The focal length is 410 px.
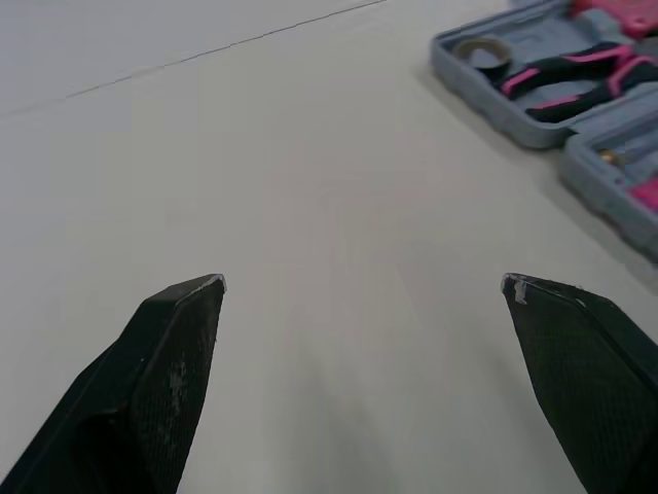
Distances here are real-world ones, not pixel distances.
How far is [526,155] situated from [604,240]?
0.065m

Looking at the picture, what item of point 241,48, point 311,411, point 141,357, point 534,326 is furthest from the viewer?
point 241,48

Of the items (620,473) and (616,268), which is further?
(616,268)

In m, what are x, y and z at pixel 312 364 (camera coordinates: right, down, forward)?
(-0.008, 0.051, 0.173)

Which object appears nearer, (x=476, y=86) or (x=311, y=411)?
(x=311, y=411)

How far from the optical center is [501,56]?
0.275m

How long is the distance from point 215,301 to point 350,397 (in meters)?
0.094

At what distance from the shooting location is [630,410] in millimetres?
60

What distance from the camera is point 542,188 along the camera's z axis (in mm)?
223

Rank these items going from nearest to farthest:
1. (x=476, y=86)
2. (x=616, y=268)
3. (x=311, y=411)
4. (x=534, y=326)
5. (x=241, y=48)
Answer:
1. (x=534, y=326)
2. (x=311, y=411)
3. (x=616, y=268)
4. (x=476, y=86)
5. (x=241, y=48)

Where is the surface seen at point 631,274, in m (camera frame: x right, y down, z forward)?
(0.142, 0.013, 0.190)

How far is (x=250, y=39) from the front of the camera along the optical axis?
1.071 feet

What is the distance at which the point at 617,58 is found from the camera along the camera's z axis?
0.863ft

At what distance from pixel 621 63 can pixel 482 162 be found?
127 mm

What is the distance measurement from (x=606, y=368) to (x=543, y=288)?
0.073 feet

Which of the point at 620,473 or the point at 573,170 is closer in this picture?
the point at 620,473

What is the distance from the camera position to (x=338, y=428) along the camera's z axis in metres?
0.160

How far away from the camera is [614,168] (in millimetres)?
205

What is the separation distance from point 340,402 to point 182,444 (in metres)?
0.103

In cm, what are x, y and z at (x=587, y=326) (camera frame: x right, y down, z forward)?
(4.4, 1.4, 6.9)

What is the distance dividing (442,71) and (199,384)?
0.266 meters

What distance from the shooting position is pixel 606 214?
210mm

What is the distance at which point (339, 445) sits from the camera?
15.7cm
